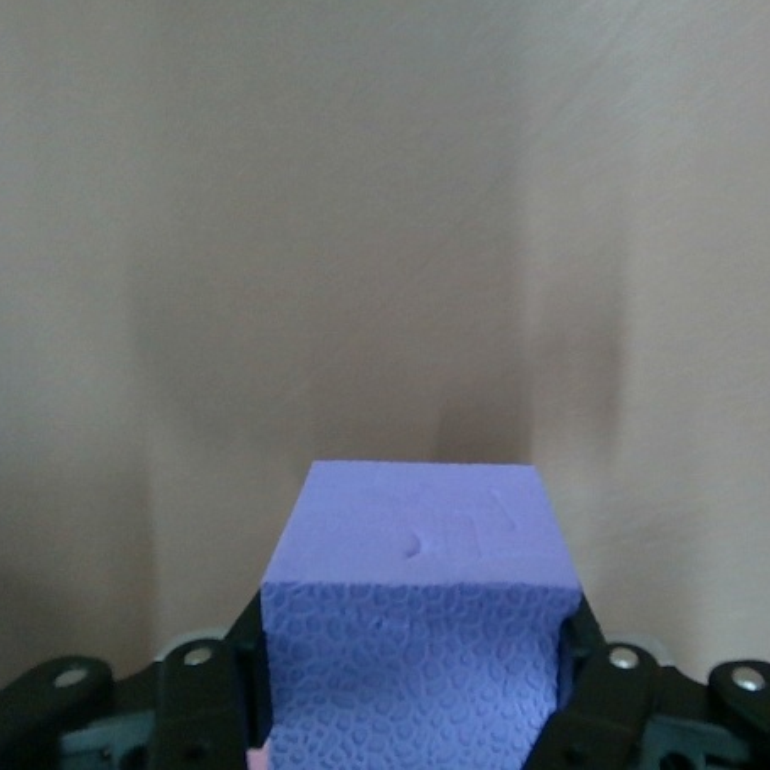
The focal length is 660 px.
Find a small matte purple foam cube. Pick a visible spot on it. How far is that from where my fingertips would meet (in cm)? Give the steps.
Where the fingertips would meet: at (424, 619), depth ≈ 16.4 cm
Small matte purple foam cube: at (420, 588), depth ≈ 12.4 cm
Ahead = object depth − fingertip depth = 12.4 − 16.4 = -4.0 cm
Right of the fingertips ≈ 0.2 cm
Down from the fingertips ≈ -2.1 cm
Total distance = √(ahead² + right² + down²) = √((-4.0)² + 0.2² + (-2.1)²) = 4.5 cm
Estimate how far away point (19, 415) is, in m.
0.21
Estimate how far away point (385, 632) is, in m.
0.13
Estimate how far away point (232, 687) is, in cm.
10.2
